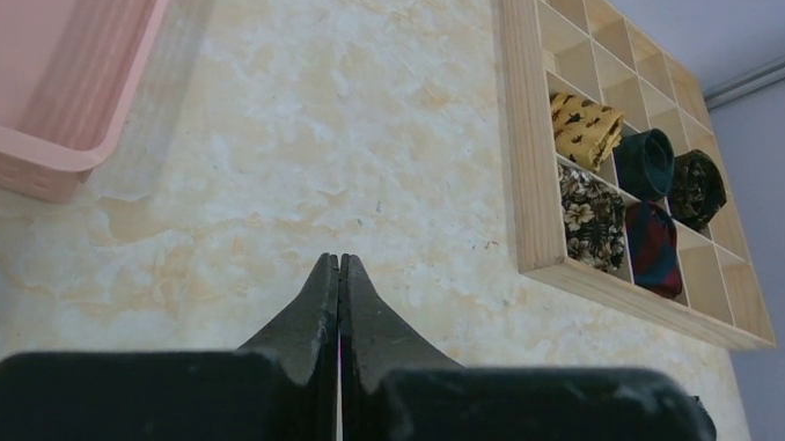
Ignore everything else; how wide is the yellow cloth @ x=587, y=124? Use a full sentence.
The span of the yellow cloth @ x=587, y=124 from edge to edge is 7.1 centimetres.
How far does the organizer @ x=580, y=52 sit from the yellow cloth @ x=587, y=124? Use a full sentence.
The segment joining the yellow cloth @ x=587, y=124 and the organizer @ x=580, y=52 has a length of 17.3 centimetres.
Which is nearer to us in this shot, the organizer @ x=580, y=52 or the yellow cloth @ x=587, y=124? Use a full sentence.
Of the organizer @ x=580, y=52 and the yellow cloth @ x=587, y=124, the shallower in depth is the yellow cloth.
